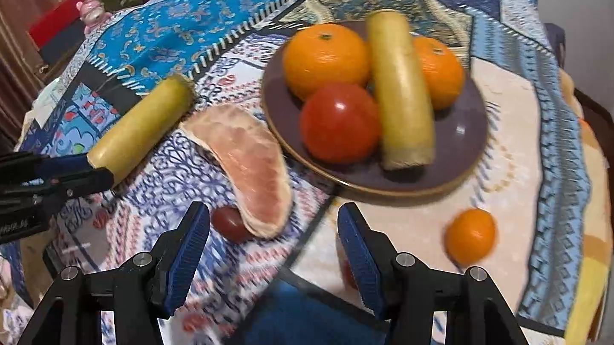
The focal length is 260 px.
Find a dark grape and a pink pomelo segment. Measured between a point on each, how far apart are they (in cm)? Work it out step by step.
Dark grape: at (231, 224), depth ≈ 15.0 cm
Pink pomelo segment: at (256, 169), depth ≈ 15.7 cm
Gap across the image ≈ 3.6 cm
Depth gap = 15.7 − 15.0 = 0.7 cm
Distance = √(gap across the image² + depth gap²) = √(3.6² + 0.7²) = 3.7 cm
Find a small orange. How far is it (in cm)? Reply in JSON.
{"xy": [471, 236], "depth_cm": 11.5}
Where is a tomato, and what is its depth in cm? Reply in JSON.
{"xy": [339, 122], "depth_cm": 14.0}
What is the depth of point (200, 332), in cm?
12.0
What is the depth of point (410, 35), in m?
0.15
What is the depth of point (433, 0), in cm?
29.2
